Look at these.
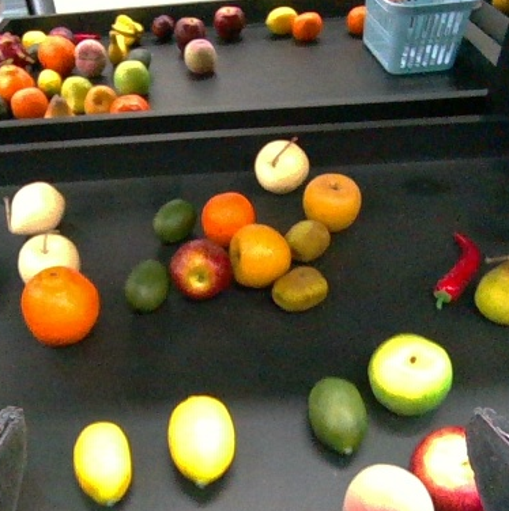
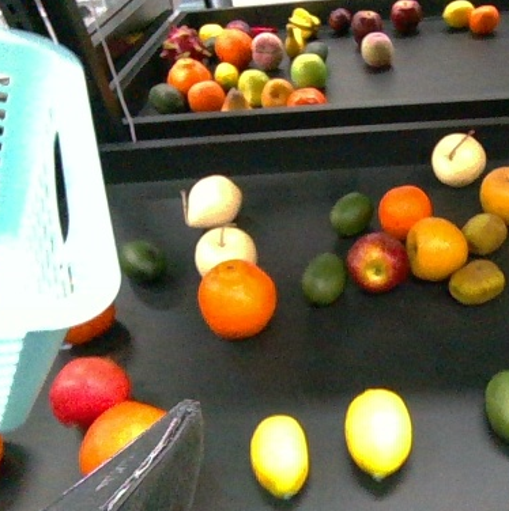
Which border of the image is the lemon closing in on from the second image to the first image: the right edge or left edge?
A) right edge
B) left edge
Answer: B
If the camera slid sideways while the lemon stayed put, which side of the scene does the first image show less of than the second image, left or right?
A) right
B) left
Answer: B
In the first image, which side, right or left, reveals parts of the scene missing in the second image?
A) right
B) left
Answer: A
